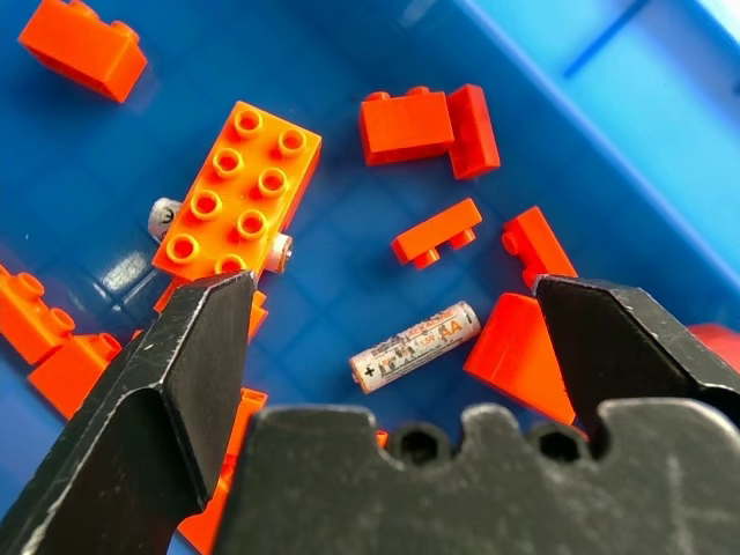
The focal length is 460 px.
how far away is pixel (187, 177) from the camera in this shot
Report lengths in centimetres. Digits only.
16.2

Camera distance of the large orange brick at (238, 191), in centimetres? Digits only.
14.3

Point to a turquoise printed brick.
Not in the image

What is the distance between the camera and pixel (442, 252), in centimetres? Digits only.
16.8

